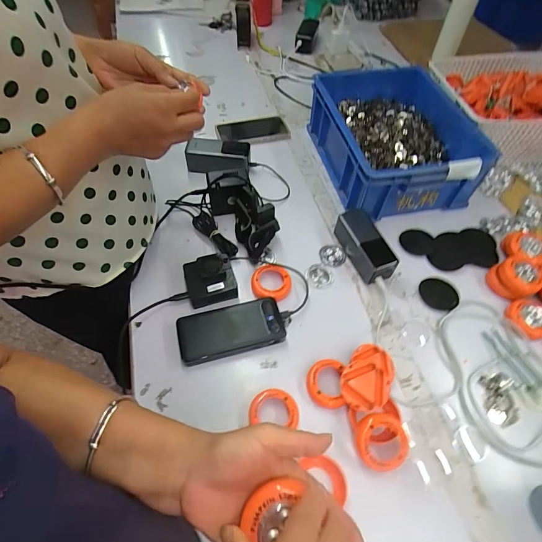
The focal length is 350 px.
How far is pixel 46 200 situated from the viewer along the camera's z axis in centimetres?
36.2

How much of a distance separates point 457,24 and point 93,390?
1429 mm

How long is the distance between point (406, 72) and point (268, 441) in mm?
869

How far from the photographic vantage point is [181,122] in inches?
16.43

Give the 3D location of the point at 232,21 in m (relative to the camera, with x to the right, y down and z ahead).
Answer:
(-0.144, -0.925, 1.288)

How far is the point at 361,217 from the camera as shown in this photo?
0.643 meters

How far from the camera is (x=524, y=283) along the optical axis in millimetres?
579

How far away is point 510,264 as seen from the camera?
593 mm

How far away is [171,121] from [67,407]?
0.312 metres

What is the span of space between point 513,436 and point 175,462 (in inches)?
18.13

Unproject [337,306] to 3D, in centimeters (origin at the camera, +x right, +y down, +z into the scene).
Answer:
(11.0, 5.9, 57.4)

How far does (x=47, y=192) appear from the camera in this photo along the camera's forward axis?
35.7 centimetres

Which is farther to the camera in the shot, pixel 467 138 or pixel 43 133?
pixel 467 138

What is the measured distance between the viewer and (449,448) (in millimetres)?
461

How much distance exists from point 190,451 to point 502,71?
1097mm

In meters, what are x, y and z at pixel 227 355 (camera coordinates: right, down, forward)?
(-0.063, 0.124, 0.508)

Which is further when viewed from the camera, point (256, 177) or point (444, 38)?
point (444, 38)

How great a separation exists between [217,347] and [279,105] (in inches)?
27.88

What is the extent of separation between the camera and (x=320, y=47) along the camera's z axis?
117.2cm

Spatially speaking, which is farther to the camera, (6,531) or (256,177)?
(256,177)

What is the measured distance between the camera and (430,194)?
27.13 inches

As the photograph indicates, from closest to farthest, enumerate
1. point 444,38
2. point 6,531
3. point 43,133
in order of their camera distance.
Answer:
1. point 6,531
2. point 43,133
3. point 444,38

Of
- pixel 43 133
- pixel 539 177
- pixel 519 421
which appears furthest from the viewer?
pixel 539 177
